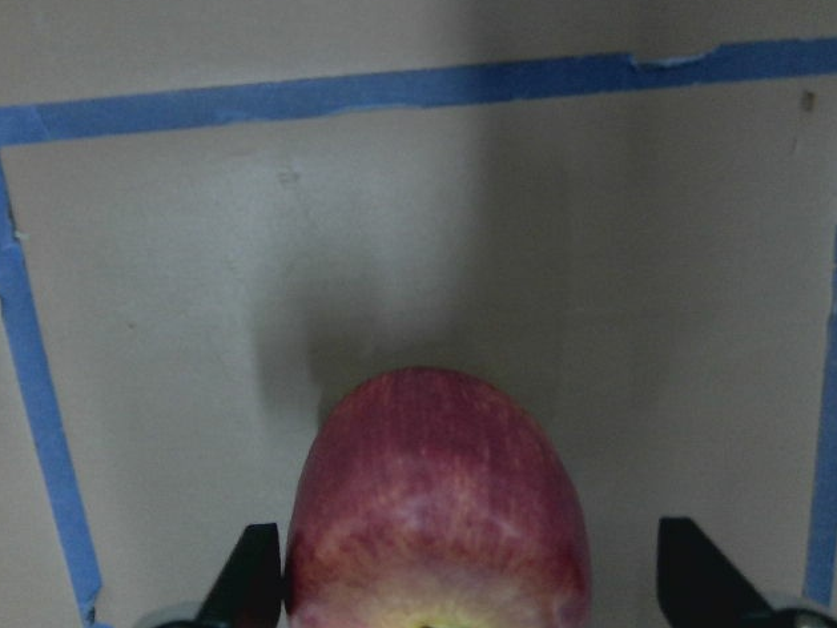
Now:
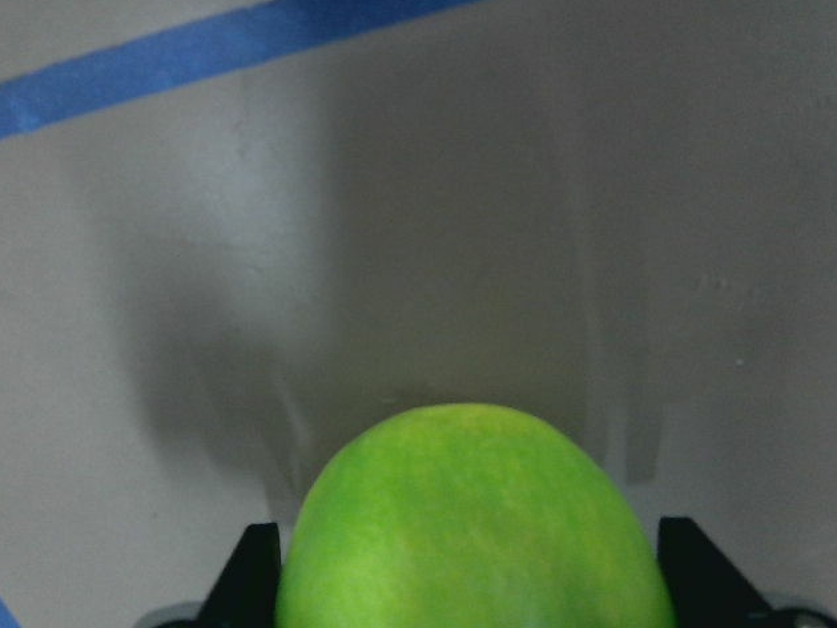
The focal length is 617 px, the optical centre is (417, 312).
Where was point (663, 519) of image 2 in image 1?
on the gripper
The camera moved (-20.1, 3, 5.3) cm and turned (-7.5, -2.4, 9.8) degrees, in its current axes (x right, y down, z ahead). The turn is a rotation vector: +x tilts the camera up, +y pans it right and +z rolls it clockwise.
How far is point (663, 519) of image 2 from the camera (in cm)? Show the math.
Same point in image 1: it moves with the camera, so can't triangulate
Depth ≈ 14.4 cm
